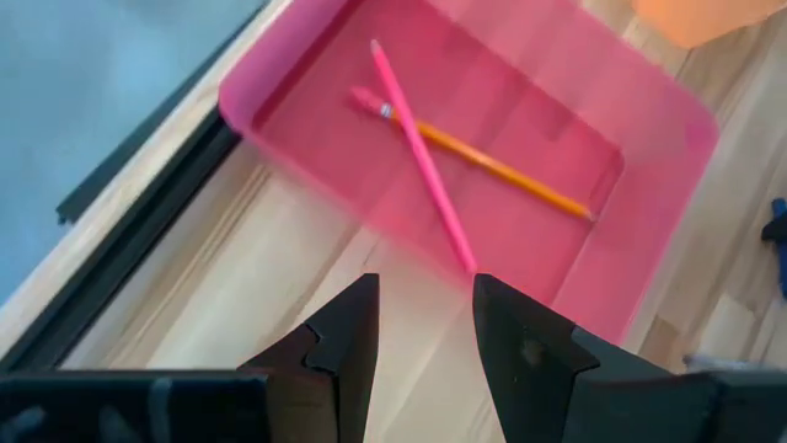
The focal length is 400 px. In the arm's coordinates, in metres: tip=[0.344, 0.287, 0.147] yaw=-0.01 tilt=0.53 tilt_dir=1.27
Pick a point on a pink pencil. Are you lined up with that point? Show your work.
Pink pencil: at (424, 160)
Spot straight below the gripper: (372, 292)
Error right in the picture ≈ 0.035 m
Error up in the picture ≈ 0.090 m
Picture right, in the arm's axes = (cos(yaw), sin(yaw)) = (cos(-0.01), sin(-0.01)) = (1.000, -0.010)
Picture up, in the arm's axes = (-sin(yaw), cos(yaw)) = (0.010, 1.000)
Move = error right × picture right + error up × picture up = 0.035 × (1.000, -0.010) + 0.090 × (0.010, 1.000) = (0.036, 0.090) m
Target = tip + move = (0.344, 0.287) + (0.036, 0.090) = (0.380, 0.377) m
Distance to move = √(0.036² + 0.090²) = 0.097 m
Lined up (within 0.02 m)? 0.097 ≥ 0.02, so no
